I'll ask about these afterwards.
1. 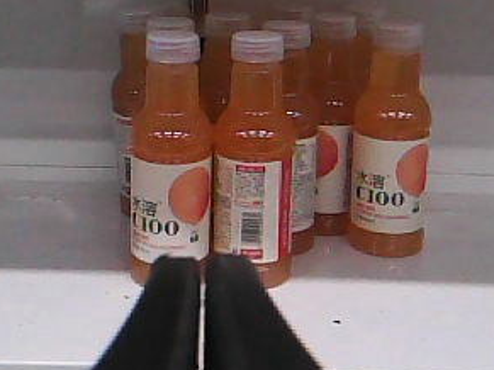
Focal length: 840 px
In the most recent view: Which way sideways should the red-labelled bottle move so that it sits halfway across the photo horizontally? left
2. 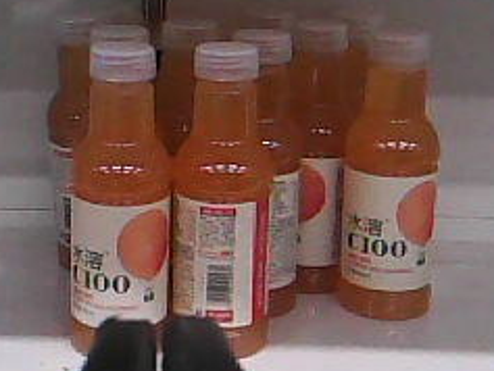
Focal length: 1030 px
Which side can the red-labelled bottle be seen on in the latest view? right
